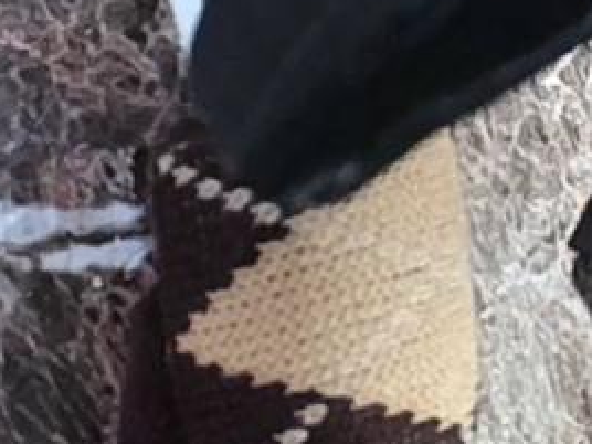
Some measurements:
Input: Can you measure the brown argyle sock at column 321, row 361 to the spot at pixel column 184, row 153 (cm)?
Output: 2.5 centimetres
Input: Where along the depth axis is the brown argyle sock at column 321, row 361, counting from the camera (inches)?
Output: 2.9 inches
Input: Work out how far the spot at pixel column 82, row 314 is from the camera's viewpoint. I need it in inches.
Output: 4.0 inches
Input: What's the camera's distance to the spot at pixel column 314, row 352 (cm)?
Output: 7.5 centimetres
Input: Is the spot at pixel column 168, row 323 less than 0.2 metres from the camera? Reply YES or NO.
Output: YES
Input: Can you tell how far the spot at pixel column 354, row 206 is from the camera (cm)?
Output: 7.6 centimetres
